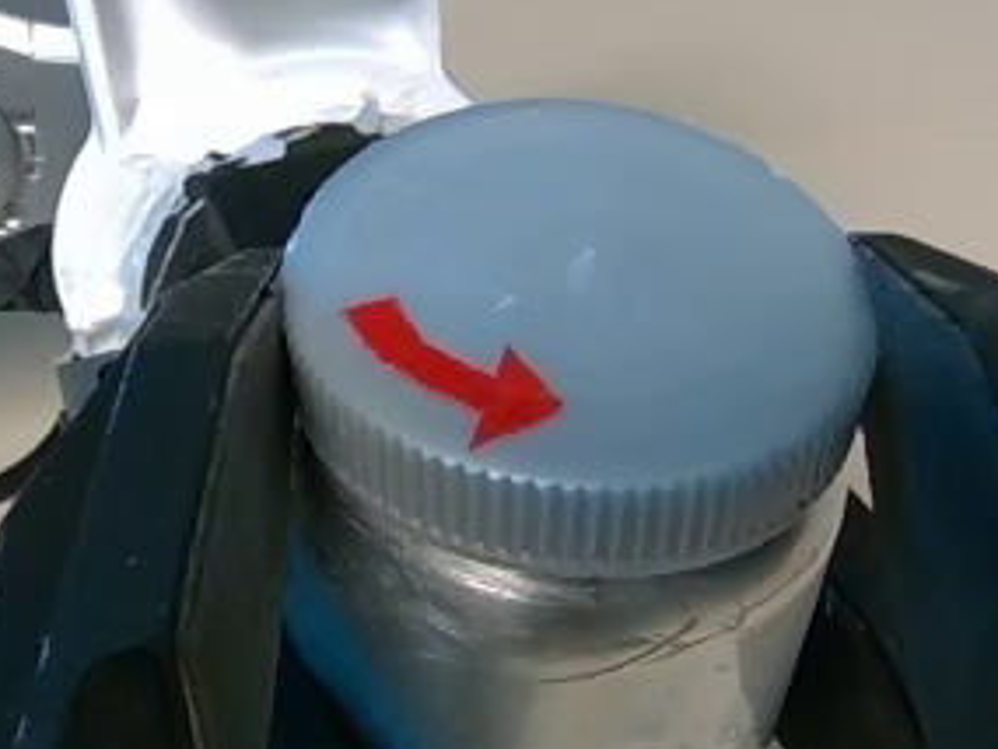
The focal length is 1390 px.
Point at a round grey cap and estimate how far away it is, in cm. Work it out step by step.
Position in the image: (579, 330)
Edges: (288, 339), (873, 339)
Apparent size = 873 - 288 = 585 px
True size ≈ 4.8 cm
Depth = focal length · true size / apparent size = 1390 · 4.8 / 585 = 11.4 cm
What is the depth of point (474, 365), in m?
0.109
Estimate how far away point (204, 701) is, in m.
0.083
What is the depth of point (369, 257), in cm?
11.8
